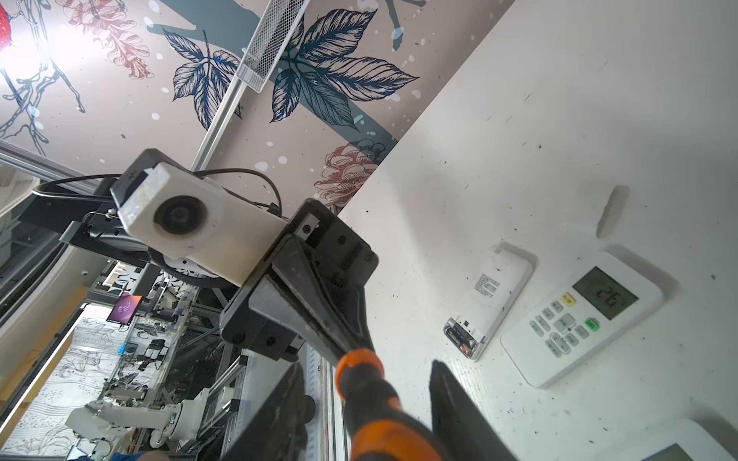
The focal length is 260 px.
* **camera-to-spot at pixel x=624, y=169 distance:** 266 mm
* **depth reading for the spot at pixel x=447, y=101:** 561 mm
* **camera range gap the spot at pixel x=295, y=140 over the spot at pixel x=549, y=346:** 449 mm
* **distance from camera to the spot at pixel x=665, y=184:** 237 mm
* **the spot at pixel x=549, y=346 to the spot at pixel x=280, y=385 straight line:** 263 mm
